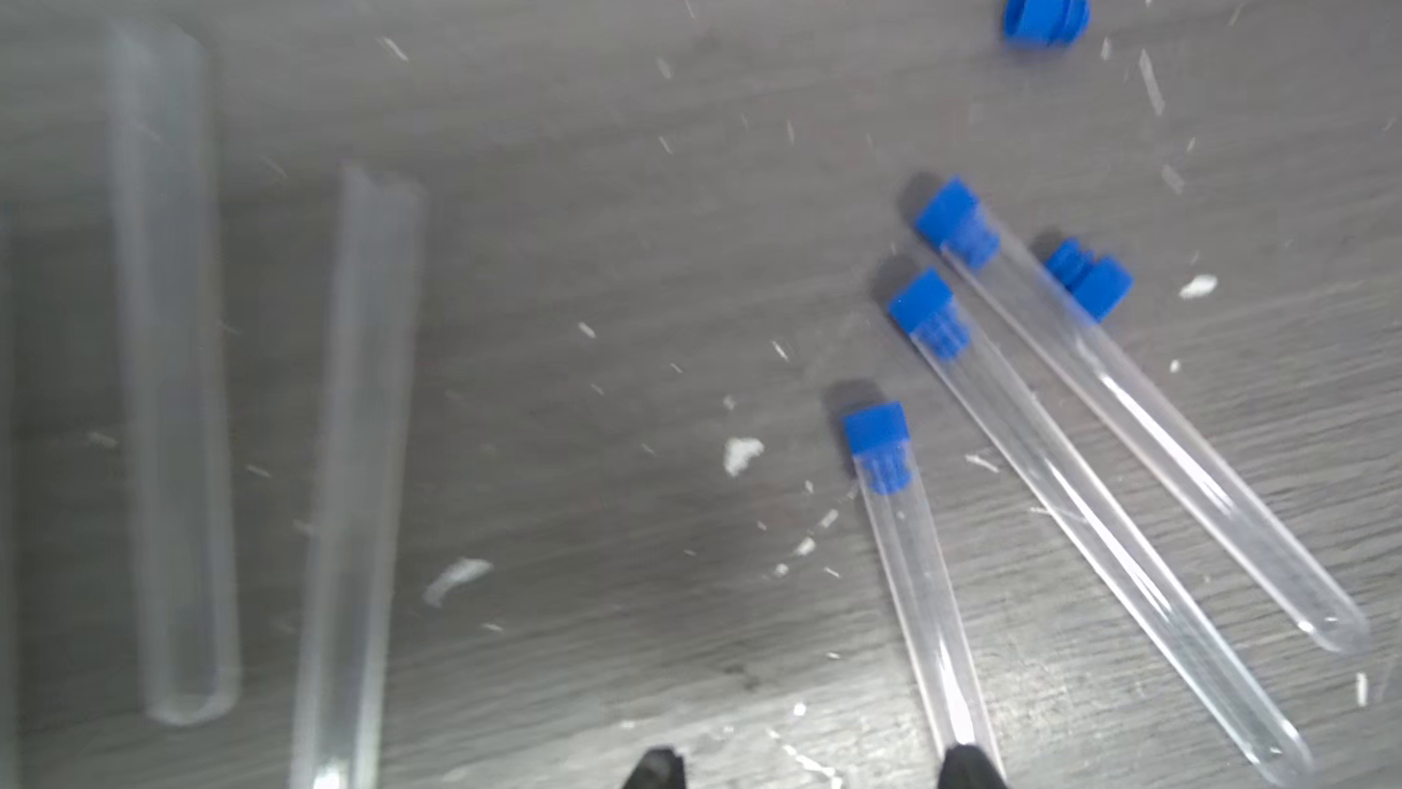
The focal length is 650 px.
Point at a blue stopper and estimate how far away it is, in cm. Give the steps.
Position in the image: (1044, 17)
Edge pixels: (1008, 0), (1087, 23)
Span in the image = √((1087 - 1008)² + (23 - 0)²) = 82 px
Real span ≈ 2.2 cm
Depth = focal length × real span / span in the image = 650 × 2.2 / 82 = 17.4 cm
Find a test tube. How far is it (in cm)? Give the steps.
Position in the image: (973, 367)
Edge pixels: (908, 287), (1301, 782)
Span in the image = √((1301 - 908)² + (782 - 287)²) = 632 px
Real span ≈ 16.7 cm
Depth = focal length × real span / span in the image = 650 × 16.7 / 632 = 17.2 cm
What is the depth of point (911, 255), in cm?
17.5
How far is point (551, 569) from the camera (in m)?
0.162
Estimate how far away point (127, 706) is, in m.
0.151
